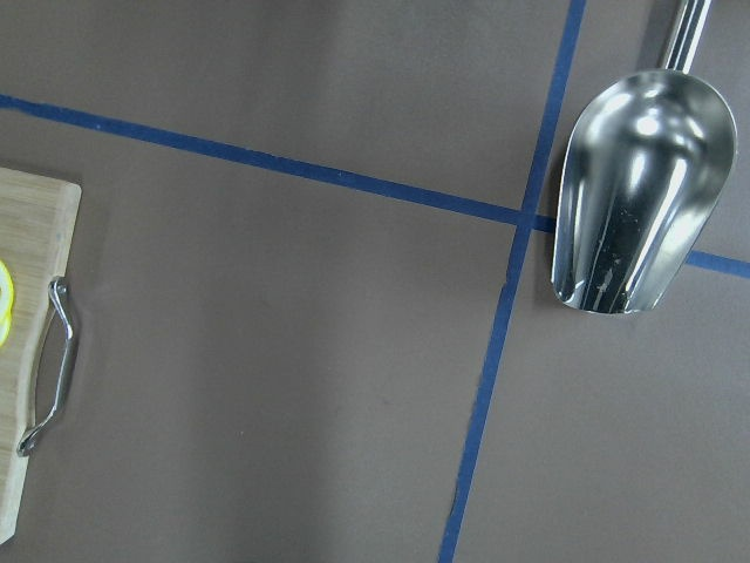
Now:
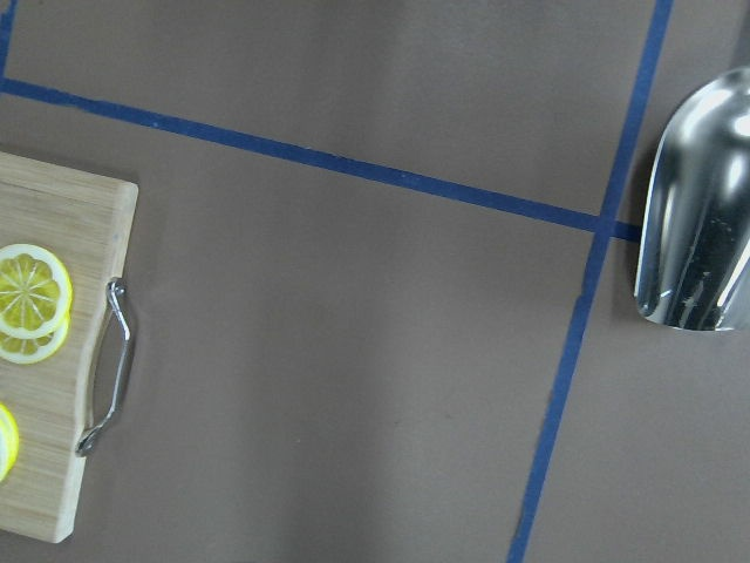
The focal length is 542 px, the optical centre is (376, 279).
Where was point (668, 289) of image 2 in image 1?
[582, 276]
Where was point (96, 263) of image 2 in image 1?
[39, 262]
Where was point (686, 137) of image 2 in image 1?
[593, 136]
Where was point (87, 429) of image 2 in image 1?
[29, 429]
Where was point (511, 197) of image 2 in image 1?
[440, 194]
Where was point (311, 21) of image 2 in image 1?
[249, 29]
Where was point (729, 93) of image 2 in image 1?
[630, 95]
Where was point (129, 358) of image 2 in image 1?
[72, 356]
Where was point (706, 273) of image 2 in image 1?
[616, 261]
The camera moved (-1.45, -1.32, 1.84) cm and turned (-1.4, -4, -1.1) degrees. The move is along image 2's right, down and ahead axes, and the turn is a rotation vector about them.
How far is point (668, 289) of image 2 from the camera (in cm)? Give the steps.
Same point in image 1: (582, 276)
Lens distortion: small
Corrected for the turn = (582, 276) rotated by (1.4, 4, 1.1) degrees = (627, 267)
Shift in x = 627 - 668 = -41 px
Pixels from centre = 627 - 376 = 251 px
Depth = (focal length * move right - pixels from centre * move ahead) / shift = (542 * (-1.45) - 251 * 1.84) / (-41) = (-785.9 - 461.84) / (-41) = -1247.74 / (-41) = 30.4 cm
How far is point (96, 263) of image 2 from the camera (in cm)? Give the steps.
Same point in image 1: (39, 262)
Lens distortion: small
Corrected for the turn = (39, 262) rotated by (1.4, 4, 1.1) degrees = (89, 244)
Shift in y = 244 - 263 = -19 px
Pixels from centre = 244 - 279 = -35 px
Depth = (focal length * move down - pixels from centre * move ahead) / shift = (542 * (-1.32) - (-35) * 1.84) / (-19) = (-715.44 - (-64.4)) / (-19) = -651.04 / (-19) = 34.3 cm
